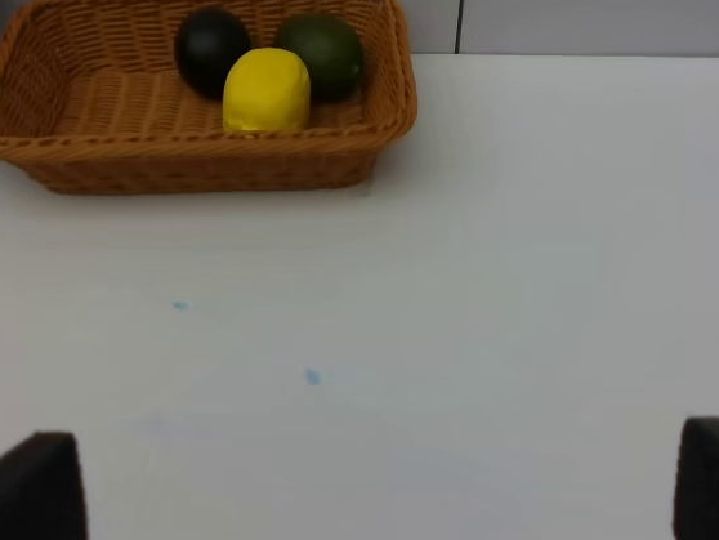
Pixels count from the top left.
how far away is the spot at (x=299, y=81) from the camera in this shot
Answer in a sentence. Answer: The spot at (x=299, y=81) lies at roughly 529 mm from the camera.
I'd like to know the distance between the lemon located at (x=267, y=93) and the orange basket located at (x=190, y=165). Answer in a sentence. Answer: The real-world distance between the lemon located at (x=267, y=93) and the orange basket located at (x=190, y=165) is approximately 71 mm.
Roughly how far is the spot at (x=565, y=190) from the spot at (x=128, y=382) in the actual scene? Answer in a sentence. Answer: distance from the spot at (x=565, y=190) to the spot at (x=128, y=382) is roughly 318 mm
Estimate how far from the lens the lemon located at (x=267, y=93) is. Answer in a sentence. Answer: The lemon located at (x=267, y=93) lies at roughly 517 mm from the camera.
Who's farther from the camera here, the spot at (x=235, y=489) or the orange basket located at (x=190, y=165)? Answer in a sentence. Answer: Ranking the spot at (x=235, y=489) and the orange basket located at (x=190, y=165) by depth, the farther comes out as the orange basket located at (x=190, y=165).
